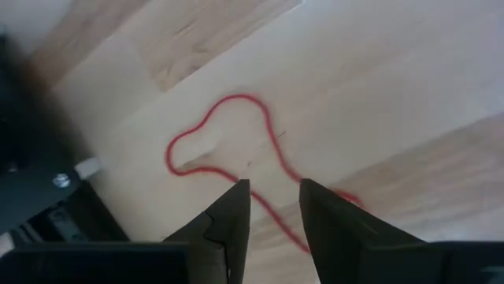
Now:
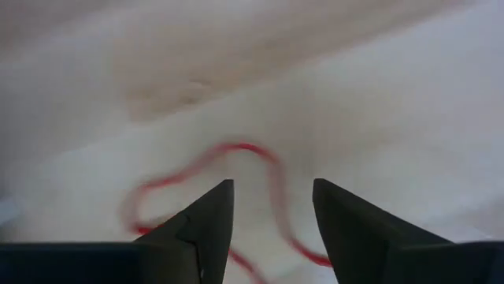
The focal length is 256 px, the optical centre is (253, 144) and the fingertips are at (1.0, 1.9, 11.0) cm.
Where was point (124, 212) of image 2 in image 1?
[165, 160]
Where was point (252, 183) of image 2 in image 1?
[250, 125]
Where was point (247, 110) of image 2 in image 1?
[237, 65]
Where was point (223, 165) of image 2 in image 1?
[227, 112]
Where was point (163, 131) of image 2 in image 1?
[180, 95]
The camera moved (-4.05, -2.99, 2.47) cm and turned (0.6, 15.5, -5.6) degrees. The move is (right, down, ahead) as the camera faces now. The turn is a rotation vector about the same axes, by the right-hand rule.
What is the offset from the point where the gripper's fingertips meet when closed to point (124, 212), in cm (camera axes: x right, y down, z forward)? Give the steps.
In image 1: (165, 160)
Lens distortion: small
With the camera's turn undone = (165, 160) rotated by (-0.6, -15.5, 5.6) degrees = (76, 152)
Shift in y = 152 - 212 = -60 px
Pixels from centre = 152 - 144 = 8 px
Depth = (focal length · move down - pixels from centre · move ahead) / shift = (256 · (-2.99) - 8 · 2.47) / (-60) = (-765.44 - 19.76) / (-60) = -785.2 / (-60) = 13.1 cm
Right of the camera = (x - centre x) · depth / focal length = (124 - 253) · 13.1 / 256 = -6.6 cm
Down from the camera = (y - centre y) · depth / focal length = (212 - 144) · 13.1 / 256 = 3.5 cm
Offset = (right, down, depth) - fingertips = (-6.6, 3.5, 13.1) - (1.0, 1.9, 11.0) = (-7.6, 1.6, 2.1) cm
Between the fingers? no
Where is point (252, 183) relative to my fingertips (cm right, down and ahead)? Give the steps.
In image 1: (250, 125)
Lens distortion: small
With the camera's turn undone = (250, 125) rotated by (-0.6, -15.5, 5.6) degrees = (181, 123)
Shift in x = 181 - 252 = -71 px
Pixels from centre = 181 - 253 = -72 px
Depth = (focal length · move right - pixels from centre · move ahead) / shift = (256 · (-4.05) - (-72) · 2.47) / (-71) = (-1036.8 - (-177.84)) / (-71) = -858.96 / (-71) = 12.1 cm
Right of the camera = (x - centre x) · depth / focal length = (252 - 253) · 12.1 / 256 = 0.0 cm
Down from the camera = (y - centre y) · depth / focal length = (183 - 144) · 12.1 / 256 = 1.8 cm
Offset = (right, down, depth) - fingertips = (0.0, 1.8, 12.1) - (1.0, 1.9, 11.0) = (-1.0, -0.1, 1.1) cm
Between the fingers? maybe
